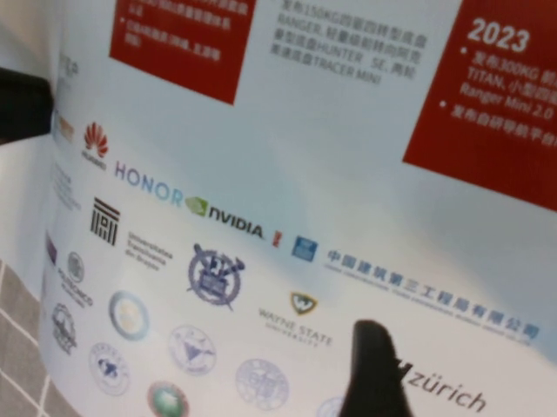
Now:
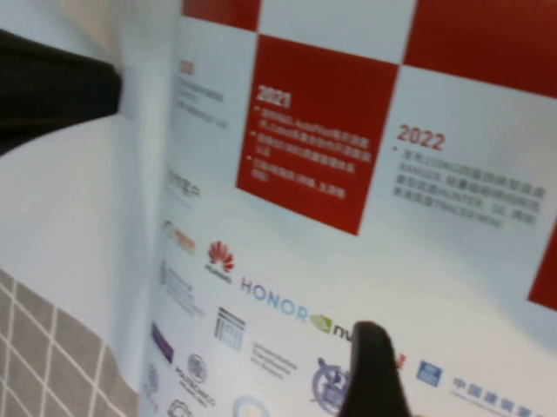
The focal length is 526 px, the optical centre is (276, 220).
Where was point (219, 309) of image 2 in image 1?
[95, 200]
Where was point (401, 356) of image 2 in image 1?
[277, 234]
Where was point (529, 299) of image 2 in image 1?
[405, 161]
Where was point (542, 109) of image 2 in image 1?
out of view
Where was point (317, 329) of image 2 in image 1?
[192, 213]
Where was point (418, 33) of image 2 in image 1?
out of view
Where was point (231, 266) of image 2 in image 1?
[105, 149]
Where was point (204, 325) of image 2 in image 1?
[79, 219]
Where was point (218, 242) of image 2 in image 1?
[93, 124]
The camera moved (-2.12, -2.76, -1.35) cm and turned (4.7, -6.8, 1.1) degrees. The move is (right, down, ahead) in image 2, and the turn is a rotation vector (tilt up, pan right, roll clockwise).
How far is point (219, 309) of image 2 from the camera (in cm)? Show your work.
In image 1: (95, 200)
Lens distortion: small
With the camera's turn undone = (95, 200) rotated by (-4.7, 6.8, -1.1) degrees = (162, 246)
Shift in y = 246 - 309 = -63 px
Pixels from centre = 246 - 220 = 26 px
Depth = (focal length * move down - pixels from centre * move ahead) / shift = (526 * (-2.76) - 26 * (-1.35)) / (-63) = (-1451.76 - (-35.1)) / (-63) = -1416.66 / (-63) = 22.5 cm
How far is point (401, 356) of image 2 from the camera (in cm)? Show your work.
In image 1: (277, 234)
Lens distortion: small
With the camera's turn undone = (277, 234) rotated by (-4.7, 6.8, -1.1) degrees = (341, 277)
Shift in y = 277 - 356 = -79 px
Pixels from centre = 277 - 220 = 57 px
Depth = (focal length * move down - pixels from centre * move ahead) / shift = (526 * (-2.76) - 57 * (-1.35)) / (-79) = (-1451.76 - (-76.95)) / (-79) = -1374.81 / (-79) = 17.4 cm
